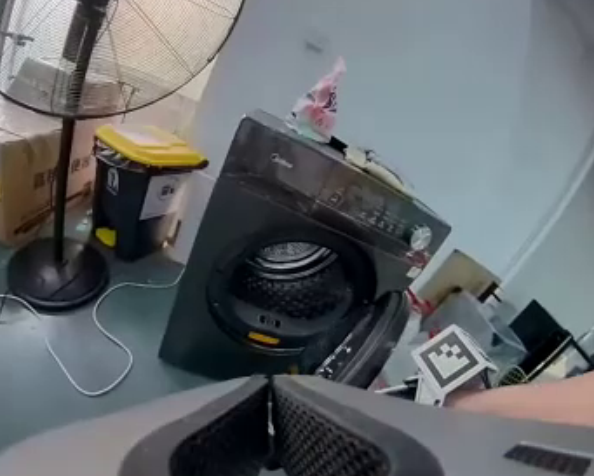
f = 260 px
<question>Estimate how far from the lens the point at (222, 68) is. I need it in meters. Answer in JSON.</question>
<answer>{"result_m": 1.020}</answer>
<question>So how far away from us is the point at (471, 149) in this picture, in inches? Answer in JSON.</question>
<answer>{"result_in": 51.7}</answer>
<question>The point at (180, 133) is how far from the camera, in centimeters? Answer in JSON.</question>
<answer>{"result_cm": 129.9}</answer>
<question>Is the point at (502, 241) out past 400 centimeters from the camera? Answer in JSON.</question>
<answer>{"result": false}</answer>
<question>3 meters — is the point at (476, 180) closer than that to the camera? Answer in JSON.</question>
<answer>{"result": true}</answer>
